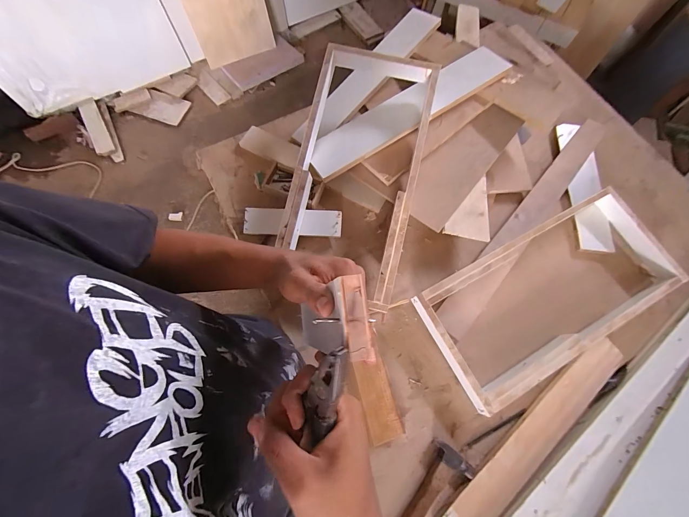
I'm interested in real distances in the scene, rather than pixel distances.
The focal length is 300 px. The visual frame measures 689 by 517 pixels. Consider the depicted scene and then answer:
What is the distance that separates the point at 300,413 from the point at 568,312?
74.2 centimetres

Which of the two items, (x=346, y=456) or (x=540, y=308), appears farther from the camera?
(x=540, y=308)

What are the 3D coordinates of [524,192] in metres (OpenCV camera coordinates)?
(0.485, -0.177, 0.815)

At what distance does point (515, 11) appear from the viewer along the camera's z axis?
130.2cm

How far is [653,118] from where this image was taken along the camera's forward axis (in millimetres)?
1797

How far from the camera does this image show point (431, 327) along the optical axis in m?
0.659

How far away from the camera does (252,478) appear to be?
0.330 metres

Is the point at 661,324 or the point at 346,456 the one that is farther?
the point at 661,324

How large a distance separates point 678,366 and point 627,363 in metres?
0.087

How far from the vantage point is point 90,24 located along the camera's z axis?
4.525 feet

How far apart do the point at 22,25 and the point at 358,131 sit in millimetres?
1614

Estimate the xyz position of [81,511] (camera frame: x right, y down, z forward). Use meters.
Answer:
(-0.140, 0.135, 0.161)

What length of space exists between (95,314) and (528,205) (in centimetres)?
89.8

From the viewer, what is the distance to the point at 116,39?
146.1cm

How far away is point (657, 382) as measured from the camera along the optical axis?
642 millimetres

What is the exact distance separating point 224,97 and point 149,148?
499mm

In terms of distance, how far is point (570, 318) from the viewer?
2.342ft

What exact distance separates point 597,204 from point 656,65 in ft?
5.391

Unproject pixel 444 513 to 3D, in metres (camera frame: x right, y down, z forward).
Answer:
(0.189, 0.481, 0.571)

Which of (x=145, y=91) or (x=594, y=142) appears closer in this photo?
(x=594, y=142)

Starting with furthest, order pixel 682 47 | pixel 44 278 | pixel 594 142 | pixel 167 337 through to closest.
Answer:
pixel 682 47 > pixel 594 142 > pixel 167 337 > pixel 44 278

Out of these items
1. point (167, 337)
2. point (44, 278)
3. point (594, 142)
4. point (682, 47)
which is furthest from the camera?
point (682, 47)

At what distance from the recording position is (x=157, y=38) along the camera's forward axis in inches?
60.04
